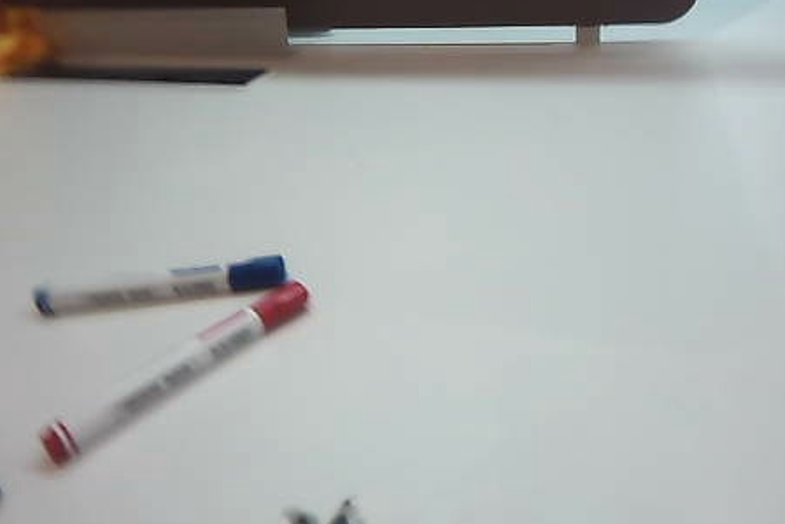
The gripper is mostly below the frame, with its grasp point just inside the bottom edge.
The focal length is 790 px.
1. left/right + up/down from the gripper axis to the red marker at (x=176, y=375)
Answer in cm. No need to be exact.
10 to the left / 18 down
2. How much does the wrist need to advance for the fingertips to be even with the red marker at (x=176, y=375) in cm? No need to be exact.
22
